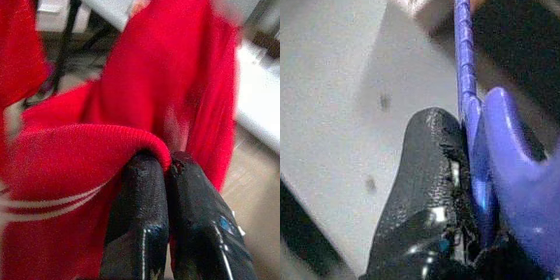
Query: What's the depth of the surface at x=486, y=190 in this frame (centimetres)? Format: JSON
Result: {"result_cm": 7.0}
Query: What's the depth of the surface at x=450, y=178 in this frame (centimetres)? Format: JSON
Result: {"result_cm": 6.9}
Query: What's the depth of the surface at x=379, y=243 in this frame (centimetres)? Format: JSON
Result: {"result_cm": 6.7}
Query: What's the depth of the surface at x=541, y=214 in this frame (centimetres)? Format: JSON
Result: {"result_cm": 6.1}
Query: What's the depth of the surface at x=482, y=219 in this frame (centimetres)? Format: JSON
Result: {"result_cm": 6.8}
